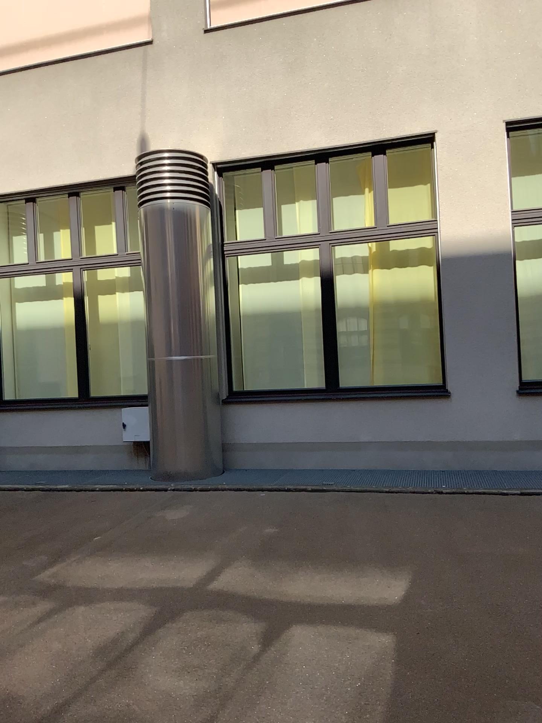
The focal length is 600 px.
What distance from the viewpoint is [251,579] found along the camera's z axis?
12.1 feet

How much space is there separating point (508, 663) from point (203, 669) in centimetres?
134

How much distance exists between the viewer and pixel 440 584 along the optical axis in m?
3.47

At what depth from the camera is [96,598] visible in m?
3.52

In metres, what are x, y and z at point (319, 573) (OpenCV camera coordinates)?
(0.29, 1.33, 3.73)

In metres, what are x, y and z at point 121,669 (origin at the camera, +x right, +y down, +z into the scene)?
(-0.68, 1.40, 2.71)

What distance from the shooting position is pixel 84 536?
471cm

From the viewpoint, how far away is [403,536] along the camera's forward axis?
14.2 feet

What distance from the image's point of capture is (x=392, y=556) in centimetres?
395

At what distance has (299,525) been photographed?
4.73m

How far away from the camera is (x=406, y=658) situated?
2699 millimetres

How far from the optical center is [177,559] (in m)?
4.09

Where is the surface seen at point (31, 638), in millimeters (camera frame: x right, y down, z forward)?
(-1232, 1425, 3072)

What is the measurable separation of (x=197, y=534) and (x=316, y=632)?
184cm
